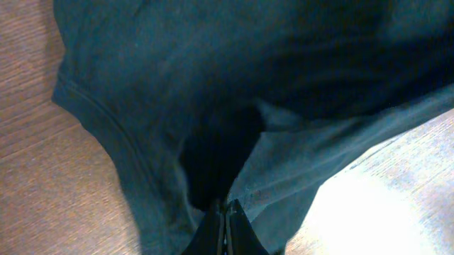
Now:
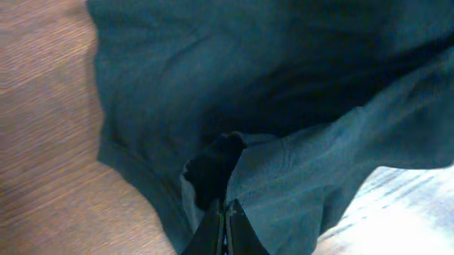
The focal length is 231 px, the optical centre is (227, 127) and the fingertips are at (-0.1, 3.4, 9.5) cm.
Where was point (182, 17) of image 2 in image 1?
out of view
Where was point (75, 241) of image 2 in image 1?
[37, 203]
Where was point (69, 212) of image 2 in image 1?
[29, 170]
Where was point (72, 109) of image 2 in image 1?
[29, 50]
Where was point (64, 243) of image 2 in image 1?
[24, 204]
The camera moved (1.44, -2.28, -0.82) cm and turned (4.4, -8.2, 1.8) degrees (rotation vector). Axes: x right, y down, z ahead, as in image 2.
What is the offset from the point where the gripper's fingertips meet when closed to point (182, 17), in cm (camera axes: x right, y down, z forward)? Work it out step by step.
Match in image 1: out of view, so can't triangulate
Estimated depth ≈ 20.2 cm
Right of the camera ≈ -4.0 cm
Down from the camera ≈ -9.8 cm
From the fingertips = (right, down, depth) − fingertips = (-4.0, -9.8, 20.2) − (-0.1, 3.4, 9.5) = (-3.9, -13.2, 10.7) cm
Would the fingertips close on that exact spot? no
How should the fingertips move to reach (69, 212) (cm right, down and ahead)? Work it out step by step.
Match in image 1: (29, 170)
Lens distortion: small
Corrected for the turn = (29, 170) rotated by (-4.4, 8.2, -1.8) degrees = (79, 189)
Shift in y = 189 − 212 = -23 px
Pixels from centre = 189 − 127 = 62 px
Depth = (focal length × move down − pixels from centre × move ahead) / shift = (231 × (-2.28) − 62 × (-0.82)) / (-23) = (-526.68 − (-50.84)) / (-23) = -475.84 / (-23) = 20.7 cm
Right of the camera ≈ -14.4 cm
Down from the camera ≈ 7.7 cm
From the fingertips = (right, down, depth) − fingertips = (-14.4, 7.7, 20.7) − (-0.1, 3.4, 9.5) = (-14.3, 4.3, 11.2) cm
Would the fingertips close on that exact spot? no
